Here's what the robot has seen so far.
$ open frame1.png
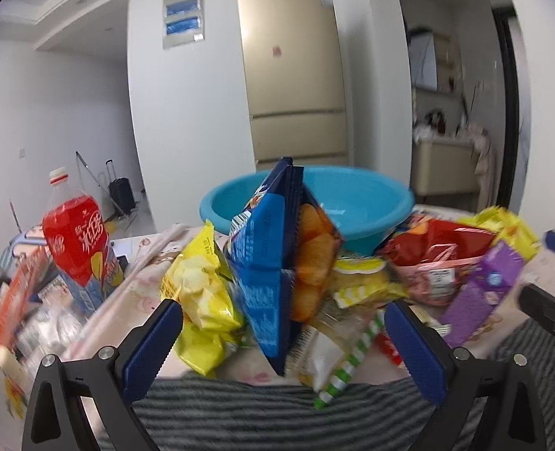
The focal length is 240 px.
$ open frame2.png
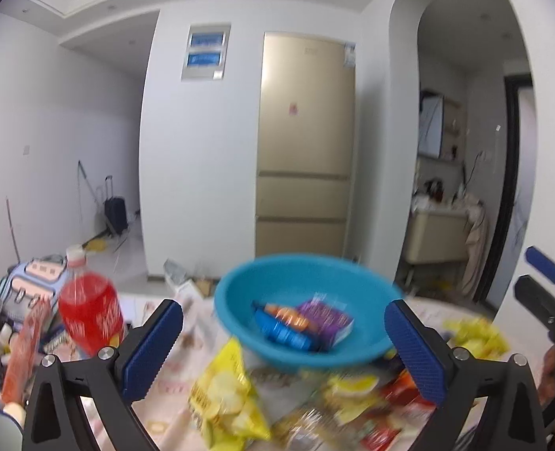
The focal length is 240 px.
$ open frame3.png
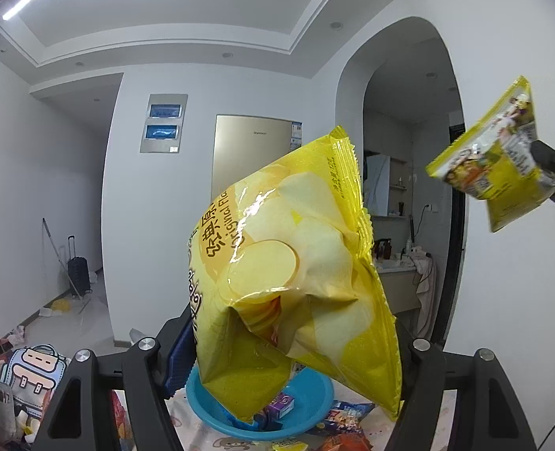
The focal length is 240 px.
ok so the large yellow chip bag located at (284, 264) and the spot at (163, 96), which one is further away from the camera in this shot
The spot at (163, 96)
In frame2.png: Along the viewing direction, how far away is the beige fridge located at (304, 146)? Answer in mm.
1219 mm
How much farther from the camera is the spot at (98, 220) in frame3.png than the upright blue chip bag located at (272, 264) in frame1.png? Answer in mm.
2963 mm
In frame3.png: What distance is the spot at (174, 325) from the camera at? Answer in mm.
85 mm
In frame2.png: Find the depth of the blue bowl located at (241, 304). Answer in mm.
451 mm
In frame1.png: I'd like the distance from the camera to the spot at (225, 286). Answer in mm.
200 mm
